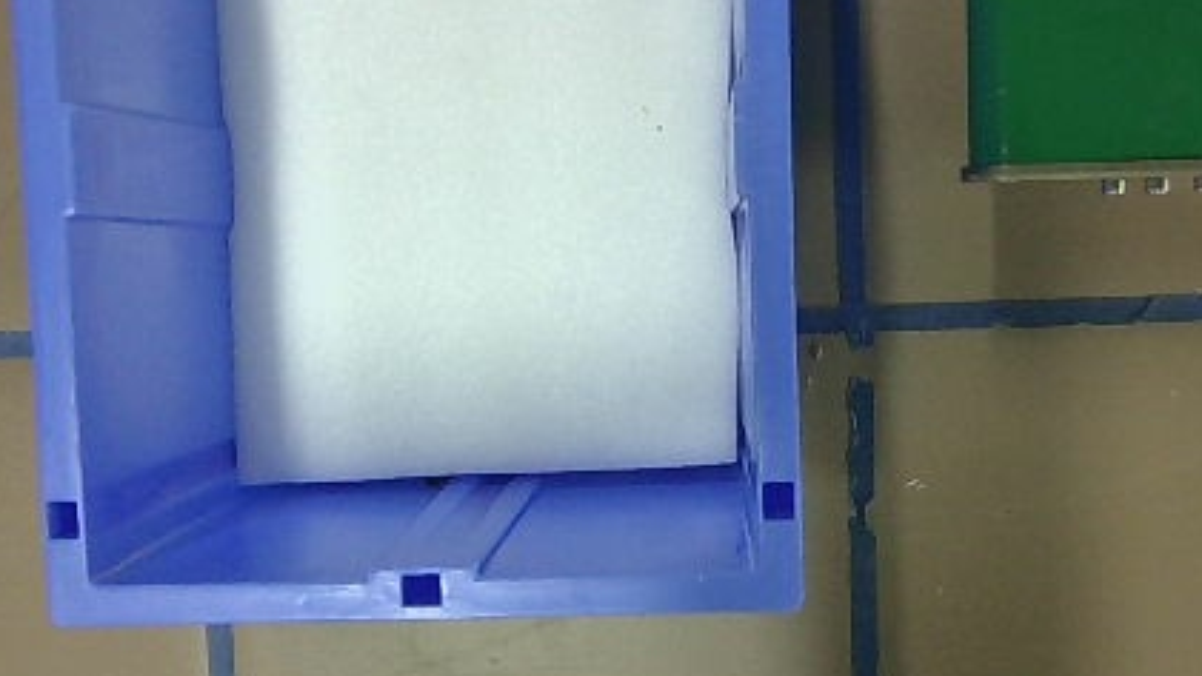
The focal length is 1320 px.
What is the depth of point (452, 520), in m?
0.408
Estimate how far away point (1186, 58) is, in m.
0.399
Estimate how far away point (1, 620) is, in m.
0.498
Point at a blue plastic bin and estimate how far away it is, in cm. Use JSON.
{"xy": [158, 537], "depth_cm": 39.0}
